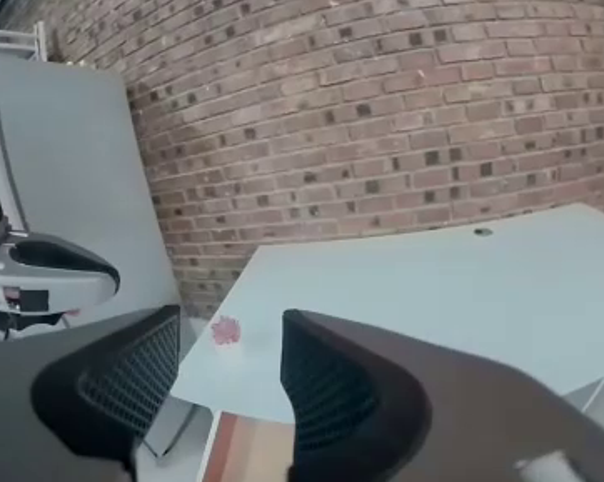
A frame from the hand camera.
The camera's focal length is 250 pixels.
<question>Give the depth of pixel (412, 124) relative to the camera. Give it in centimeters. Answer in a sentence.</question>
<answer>The estimated depth of pixel (412, 124) from the camera is 69.2 centimeters.</answer>
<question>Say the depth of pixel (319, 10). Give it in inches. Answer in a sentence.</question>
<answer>Looking through the camera, pixel (319, 10) is about 22.3 inches away.</answer>
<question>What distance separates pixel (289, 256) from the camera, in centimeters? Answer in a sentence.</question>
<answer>Relative to the camera, pixel (289, 256) sits at a depth of 82.3 centimeters.</answer>
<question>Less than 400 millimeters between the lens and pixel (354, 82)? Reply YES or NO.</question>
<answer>NO</answer>
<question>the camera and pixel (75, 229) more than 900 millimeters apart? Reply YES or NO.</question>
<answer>NO</answer>
